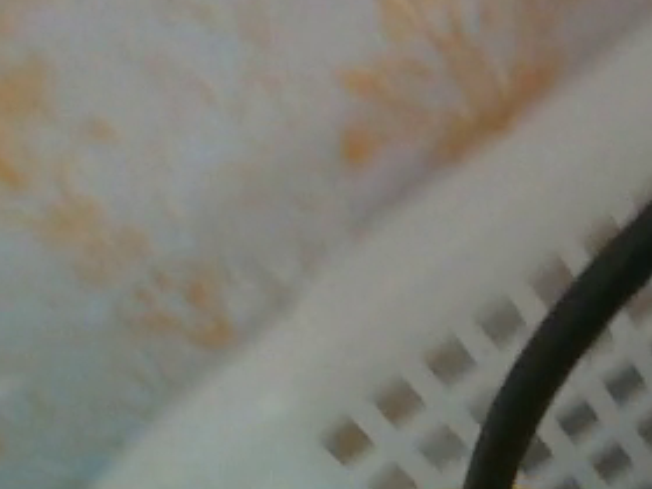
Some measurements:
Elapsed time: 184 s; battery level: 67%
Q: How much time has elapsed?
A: 184 s
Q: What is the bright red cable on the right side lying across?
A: The cable-like object on the right is black, not red, and it crosses in front of a pale surface with holes.
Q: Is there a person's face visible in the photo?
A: No, there is no face in view.
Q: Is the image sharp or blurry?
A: The image is blurry, with soft edges and little fine detail.
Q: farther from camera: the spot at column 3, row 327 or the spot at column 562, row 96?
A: the spot at column 3, row 327
